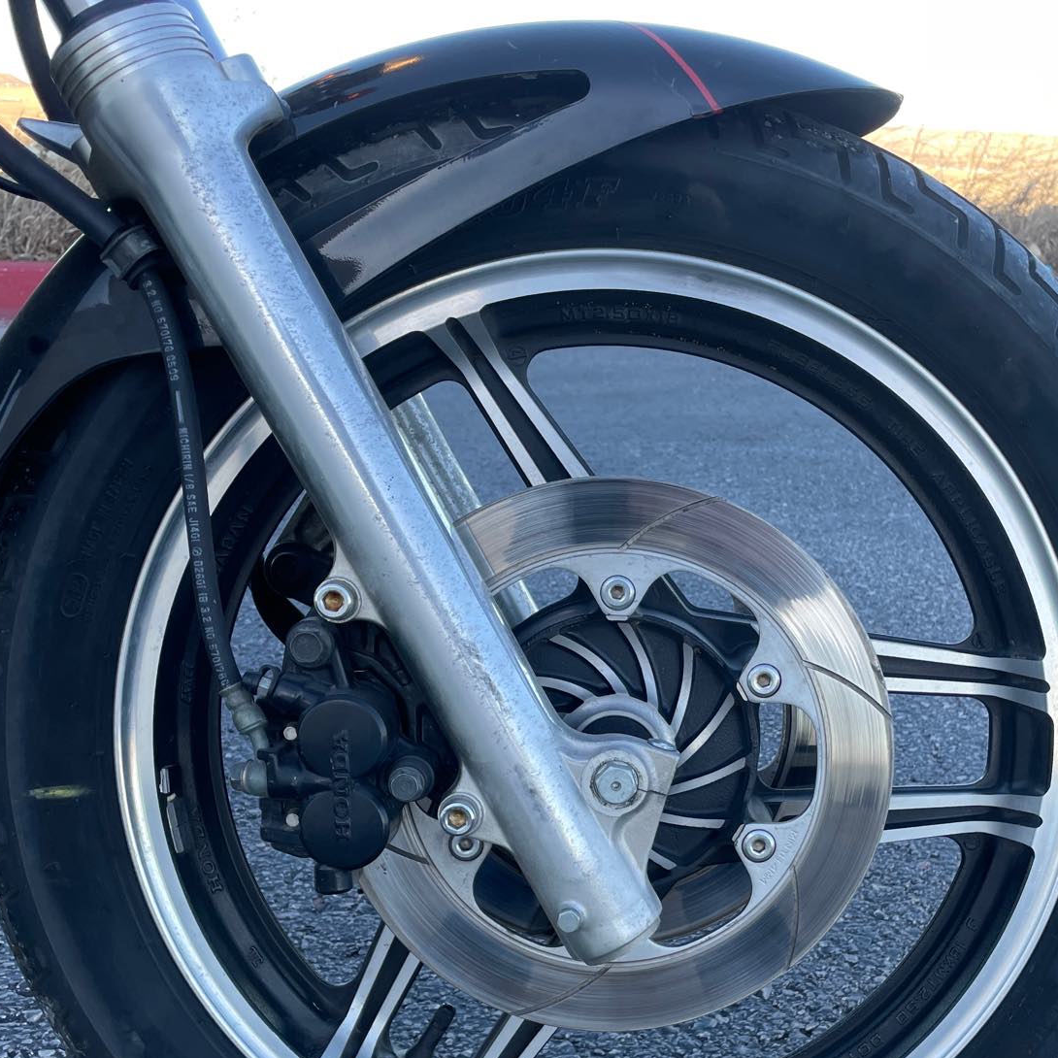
Depth of the black fender at (389, 224) from the viewer? Tell me briefly. Answer: Approximately 101.7 cm.
Depth of the brake rotor at (719, 789) from the viewer? Tell me briefly. Answer: Approximately 111.5 cm.
Depth of the brake caliper at (335, 753) from the viewer? Tell me briefly. Answer: Approximately 104.4 cm.
